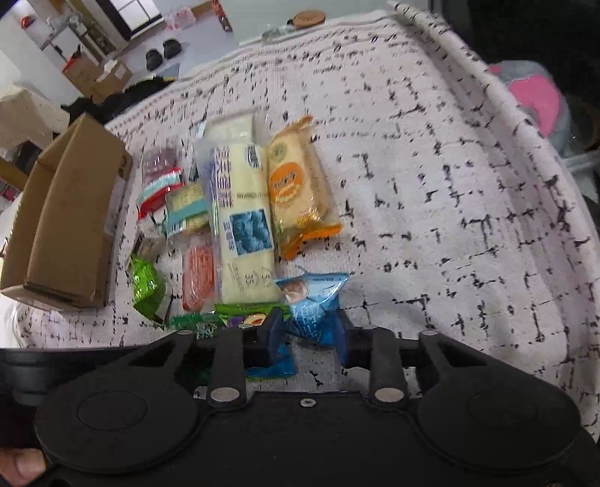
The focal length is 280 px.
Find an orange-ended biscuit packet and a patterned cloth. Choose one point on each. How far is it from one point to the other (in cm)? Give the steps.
Orange-ended biscuit packet: pixel (303, 205), depth ≈ 17.7 cm
Patterned cloth: pixel (469, 237), depth ≈ 16.0 cm
Offset in the image plane ≈ 10.9 cm
Depth offset = 17.7 - 16.0 = 1.7 cm
Total distance = √(offset in the image plane² + depth offset²) = √(10.9² + 1.7²) = 11.0 cm
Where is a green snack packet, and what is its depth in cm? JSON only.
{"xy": [153, 293], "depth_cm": 19.0}
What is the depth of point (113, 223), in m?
0.25
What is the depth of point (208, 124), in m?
0.23
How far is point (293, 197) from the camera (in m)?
0.18
